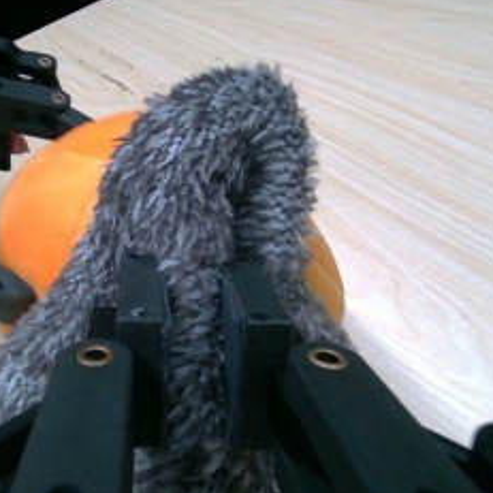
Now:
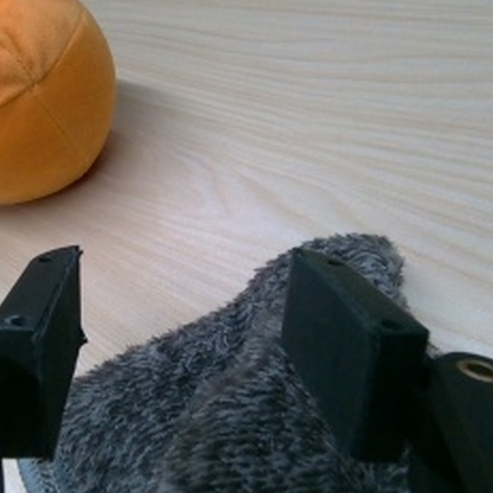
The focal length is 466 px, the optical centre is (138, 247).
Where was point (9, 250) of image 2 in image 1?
hidden
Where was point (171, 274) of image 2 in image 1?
hidden
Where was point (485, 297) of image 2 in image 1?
out of view
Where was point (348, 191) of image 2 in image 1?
out of view
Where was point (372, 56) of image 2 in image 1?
out of view
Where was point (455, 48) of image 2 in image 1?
out of view
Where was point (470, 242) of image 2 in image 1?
out of view
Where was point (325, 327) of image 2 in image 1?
on the gripper
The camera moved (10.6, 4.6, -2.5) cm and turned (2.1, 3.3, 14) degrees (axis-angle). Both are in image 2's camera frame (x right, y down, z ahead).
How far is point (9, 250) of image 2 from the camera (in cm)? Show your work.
Match in image 1: hidden, so can't triangulate
Depth ≈ 24.9 cm
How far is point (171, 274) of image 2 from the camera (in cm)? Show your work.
Match in image 1: hidden, so can't triangulate
Depth ≈ 20.4 cm
